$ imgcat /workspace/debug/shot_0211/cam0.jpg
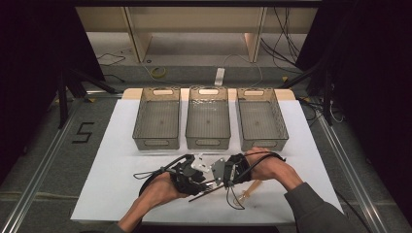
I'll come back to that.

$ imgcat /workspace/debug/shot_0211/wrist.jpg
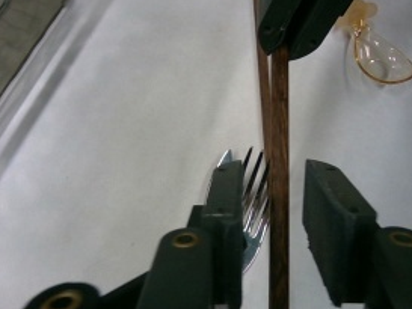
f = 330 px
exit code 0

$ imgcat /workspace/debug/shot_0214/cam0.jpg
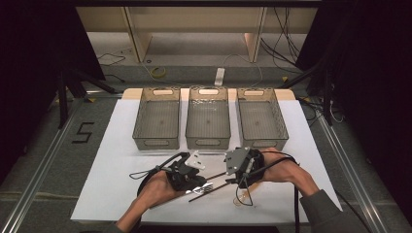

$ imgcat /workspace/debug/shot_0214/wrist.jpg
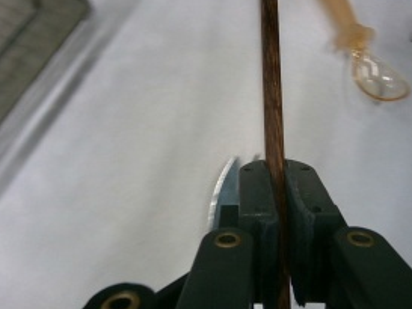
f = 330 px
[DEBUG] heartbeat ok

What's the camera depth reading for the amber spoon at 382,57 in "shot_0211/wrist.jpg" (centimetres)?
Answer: The camera is 18.4 cm from the amber spoon at 382,57 in "shot_0211/wrist.jpg".
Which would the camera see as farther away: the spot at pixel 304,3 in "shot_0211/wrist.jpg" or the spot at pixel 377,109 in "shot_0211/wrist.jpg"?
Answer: The spot at pixel 377,109 in "shot_0211/wrist.jpg" lies farther out.
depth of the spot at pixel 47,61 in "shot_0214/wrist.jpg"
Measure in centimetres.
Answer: The spot at pixel 47,61 in "shot_0214/wrist.jpg" sits about 21.4 cm away.
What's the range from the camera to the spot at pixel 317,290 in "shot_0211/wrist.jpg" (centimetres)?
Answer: Maybe 15.2 cm.
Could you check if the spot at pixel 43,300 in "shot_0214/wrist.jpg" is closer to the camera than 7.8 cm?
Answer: No.
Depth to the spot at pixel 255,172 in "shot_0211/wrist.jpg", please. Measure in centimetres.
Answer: It's about 17.2 cm away.
